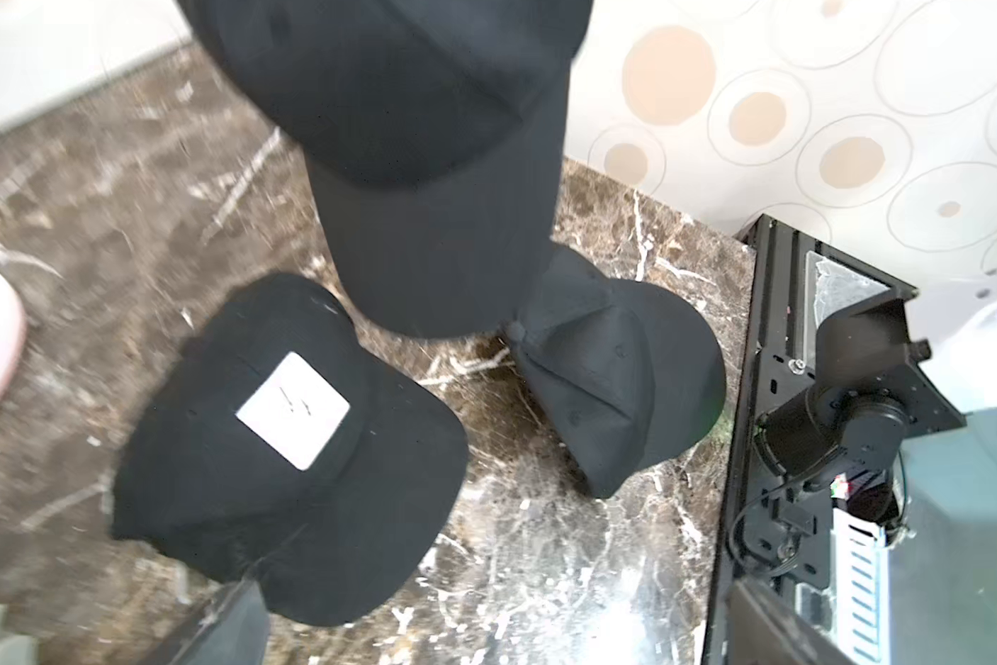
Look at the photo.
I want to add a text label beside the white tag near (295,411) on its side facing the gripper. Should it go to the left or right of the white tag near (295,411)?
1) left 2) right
2)
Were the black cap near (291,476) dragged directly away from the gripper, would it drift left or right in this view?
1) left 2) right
1)
